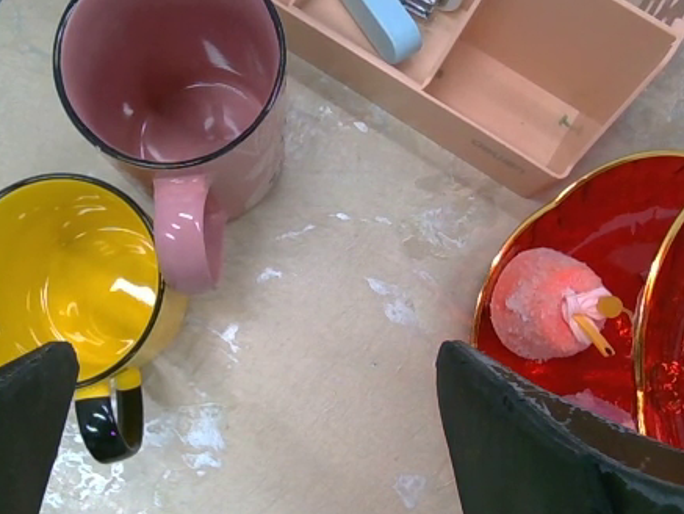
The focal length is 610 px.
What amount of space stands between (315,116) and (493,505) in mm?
267

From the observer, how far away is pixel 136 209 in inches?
9.41

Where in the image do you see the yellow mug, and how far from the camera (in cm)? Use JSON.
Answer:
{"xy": [63, 271], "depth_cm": 30.9}

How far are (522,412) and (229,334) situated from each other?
24.1 cm

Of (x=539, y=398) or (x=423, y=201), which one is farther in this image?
(x=423, y=201)

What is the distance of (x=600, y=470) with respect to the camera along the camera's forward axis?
7.7 cm

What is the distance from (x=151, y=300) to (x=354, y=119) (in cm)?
15.1

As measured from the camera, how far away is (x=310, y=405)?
322 millimetres

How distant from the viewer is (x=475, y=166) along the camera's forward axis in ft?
1.147

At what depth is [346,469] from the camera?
1.049ft

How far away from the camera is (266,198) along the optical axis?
0.336 metres

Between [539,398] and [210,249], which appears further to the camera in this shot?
[210,249]

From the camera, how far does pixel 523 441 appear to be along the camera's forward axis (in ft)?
0.325

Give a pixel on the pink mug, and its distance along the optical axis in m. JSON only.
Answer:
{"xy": [172, 60], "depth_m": 0.291}

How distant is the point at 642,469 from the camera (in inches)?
3.00

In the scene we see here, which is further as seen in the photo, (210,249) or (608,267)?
(608,267)

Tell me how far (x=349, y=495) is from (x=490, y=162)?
0.626ft

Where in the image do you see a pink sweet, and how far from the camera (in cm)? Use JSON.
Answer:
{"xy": [547, 309], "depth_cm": 30.1}

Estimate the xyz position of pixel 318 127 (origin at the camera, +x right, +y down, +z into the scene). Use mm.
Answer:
(-14, -73, 345)

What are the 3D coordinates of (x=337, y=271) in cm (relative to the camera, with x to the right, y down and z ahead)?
(-0.3, 0.8, 33.4)
